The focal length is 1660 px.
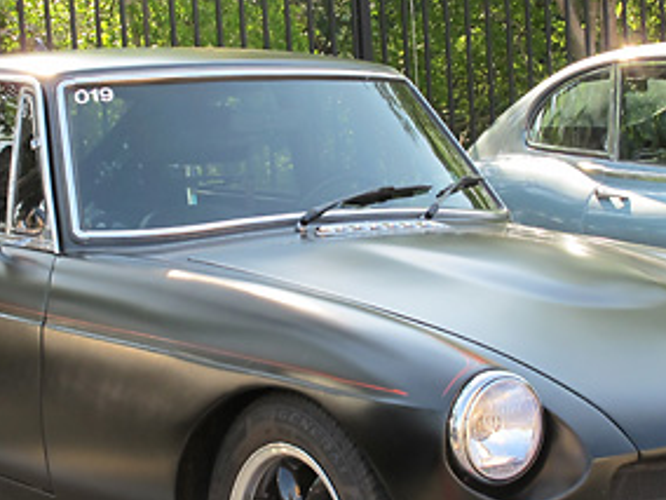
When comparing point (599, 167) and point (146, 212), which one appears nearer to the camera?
point (146, 212)

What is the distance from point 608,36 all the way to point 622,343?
381 inches

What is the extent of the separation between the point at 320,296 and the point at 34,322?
39.9 inches

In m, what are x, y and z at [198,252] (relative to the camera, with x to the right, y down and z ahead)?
(-0.38, 0.01, 4.66)

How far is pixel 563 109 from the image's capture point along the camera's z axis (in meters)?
8.25

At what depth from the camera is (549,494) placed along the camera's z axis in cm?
357

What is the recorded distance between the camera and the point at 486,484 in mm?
3579

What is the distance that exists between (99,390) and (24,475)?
49 cm

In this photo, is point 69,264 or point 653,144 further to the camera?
point 653,144

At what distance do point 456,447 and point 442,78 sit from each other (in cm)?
2131

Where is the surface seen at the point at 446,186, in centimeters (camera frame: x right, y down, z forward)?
(36, -20, 530)

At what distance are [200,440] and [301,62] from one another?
1.73 metres

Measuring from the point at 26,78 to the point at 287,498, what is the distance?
6.17 ft

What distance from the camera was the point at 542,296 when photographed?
420cm

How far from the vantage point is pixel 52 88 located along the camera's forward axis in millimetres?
5079

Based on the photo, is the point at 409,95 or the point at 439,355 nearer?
the point at 439,355

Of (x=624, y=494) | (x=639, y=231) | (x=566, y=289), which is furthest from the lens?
(x=639, y=231)

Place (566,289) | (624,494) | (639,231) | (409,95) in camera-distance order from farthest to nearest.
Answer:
1. (639,231)
2. (409,95)
3. (566,289)
4. (624,494)

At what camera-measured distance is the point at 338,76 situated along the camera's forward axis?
18.1 ft

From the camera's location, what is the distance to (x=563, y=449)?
11.8 ft

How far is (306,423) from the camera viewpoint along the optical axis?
12.5 ft

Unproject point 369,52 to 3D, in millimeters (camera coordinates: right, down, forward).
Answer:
(233, -1264, 10682)

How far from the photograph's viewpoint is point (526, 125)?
8.42m
